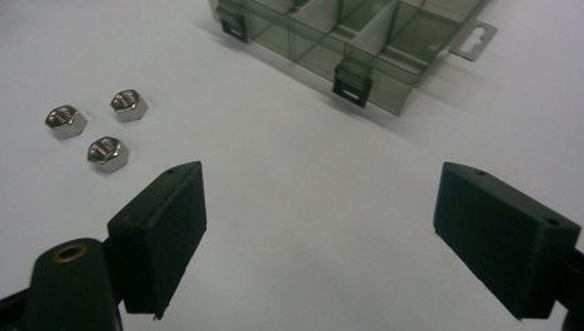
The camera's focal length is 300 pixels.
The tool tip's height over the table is 6.8 cm.
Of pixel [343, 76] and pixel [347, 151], pixel [343, 76] is higher.
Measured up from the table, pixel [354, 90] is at 1.7 cm.
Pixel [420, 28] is 1.7 cm above the table.
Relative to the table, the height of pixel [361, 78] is 2.8 cm.
